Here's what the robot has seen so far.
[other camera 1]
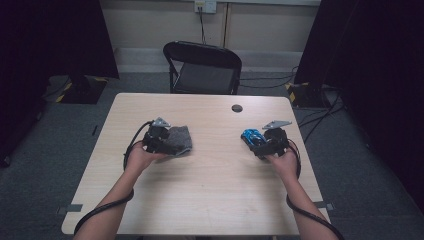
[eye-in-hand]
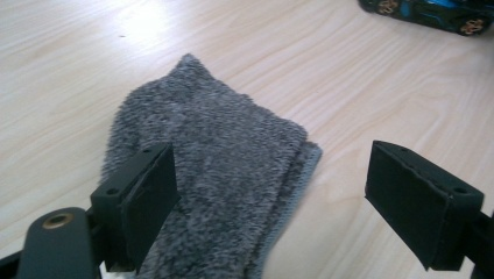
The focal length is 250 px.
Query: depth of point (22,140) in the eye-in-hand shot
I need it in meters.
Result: roughly 0.167 m
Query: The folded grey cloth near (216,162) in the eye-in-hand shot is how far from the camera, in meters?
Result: roughly 0.144 m
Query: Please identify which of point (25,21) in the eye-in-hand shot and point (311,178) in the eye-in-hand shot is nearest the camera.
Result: point (311,178) in the eye-in-hand shot
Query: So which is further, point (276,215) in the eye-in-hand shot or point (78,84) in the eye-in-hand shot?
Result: point (78,84) in the eye-in-hand shot
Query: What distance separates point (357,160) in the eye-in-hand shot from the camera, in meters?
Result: roughly 0.185 m
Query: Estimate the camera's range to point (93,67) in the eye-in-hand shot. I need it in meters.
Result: roughly 0.203 m
